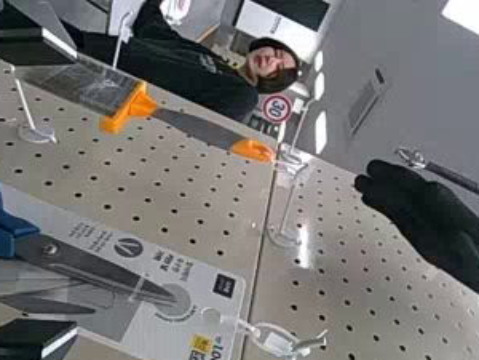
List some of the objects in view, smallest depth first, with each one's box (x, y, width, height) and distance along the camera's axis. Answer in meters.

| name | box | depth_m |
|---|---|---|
| white plastic hook | [201, 307, 59, 31] | 0.188 |
| metal display hook | [14, 75, 43, 69] | 0.357 |
| metal display hook | [268, 163, 40, 85] | 0.389 |

